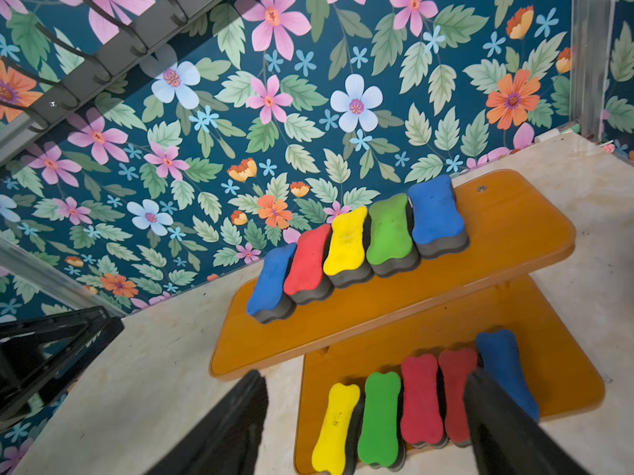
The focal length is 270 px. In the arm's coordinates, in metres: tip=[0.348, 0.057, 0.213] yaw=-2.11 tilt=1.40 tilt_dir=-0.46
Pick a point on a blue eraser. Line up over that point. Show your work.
Blue eraser: pixel (499, 358)
Spot straight below the gripper: below the picture
Gap right in the picture ≈ 0.055 m
Gap up in the picture ≈ 0.082 m
Picture right, in the arm's axes = (cos(yaw), sin(yaw)) = (cos(-2.11), sin(-2.11)) = (-0.513, -0.858)
Picture up, in the arm's axes = (-sin(yaw), cos(yaw)) = (0.858, -0.513)
Move = gap right × picture right + gap up × picture up = 0.055 × (-0.513, -0.858) + 0.082 × (0.858, -0.513) = (0.042, -0.089) m
Target = tip + move = (0.348, 0.057) + (0.042, -0.089) = (0.390, -0.032) m
Length of the move = √(0.042² + (-0.089)²) = 0.098 m
Already lined up (within 0.02 m)? 0.098 ≥ 0.02, so no
